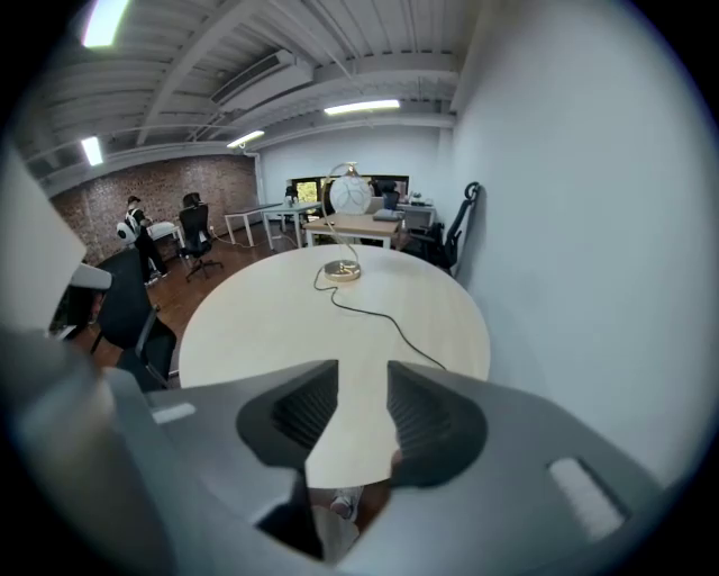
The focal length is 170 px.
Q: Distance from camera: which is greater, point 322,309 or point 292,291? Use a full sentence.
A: Depth comparison of point 322,309 and point 292,291: the farther is point 292,291.
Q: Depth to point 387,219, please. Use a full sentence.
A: In camera coordinates, point 387,219 has a depth of 1.473 m.
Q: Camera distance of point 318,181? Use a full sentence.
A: Relative to the camera, point 318,181 sits at a depth of 3.863 m.
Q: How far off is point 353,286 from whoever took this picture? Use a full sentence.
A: The depth at point 353,286 is 0.581 m.
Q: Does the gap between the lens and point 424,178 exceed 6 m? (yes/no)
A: No.
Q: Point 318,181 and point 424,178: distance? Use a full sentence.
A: The direct distance between point 318,181 and point 424,178 works out to 2.555 m.
